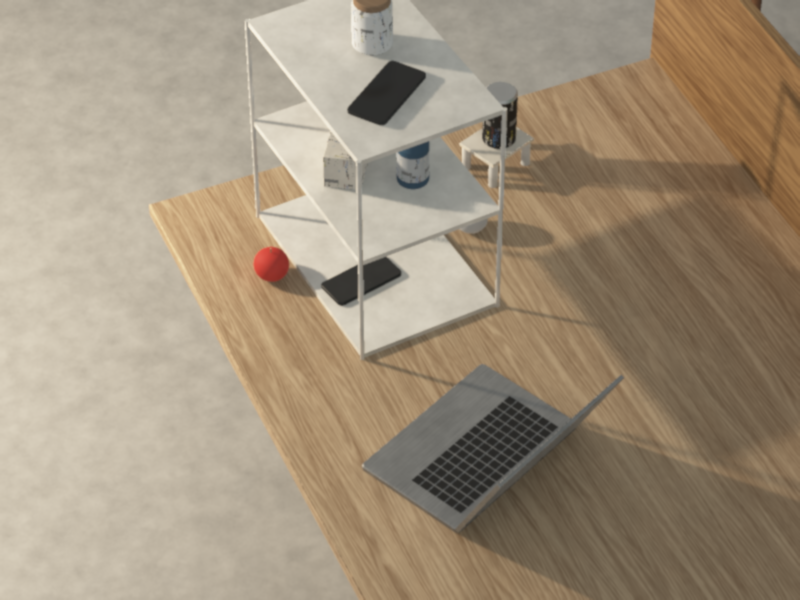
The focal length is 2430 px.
(1) Give me the range from the camera to the spot at pixel <271, 215>.
Solution: 4.65 meters
(2) What is the distance between the camera and the laptop at <472, 446>?
Solution: 4.23 meters
(3) quick q: the spot at pixel <176, 365> farther from cam than the bottle at <413, 166>? Answer yes or no.
Solution: yes
(4) Can you measure the can at <494, 125> to the phone at <386, 93>?
Solution: 0.53 meters
(5) Could you estimate how far the can at <494, 125> is from the camera?
Solution: 4.66 meters
(6) I'd like the distance from the camera to the phone at <386, 93>.
Solution: 4.17 meters
(7) What's the as-the-crow-flies distance from the laptop at <472, 446> to the bottle at <413, 166>?
Solution: 0.51 meters
(8) Estimate depth: the spot at pixel <406, 65>.
Solution: 4.22 meters
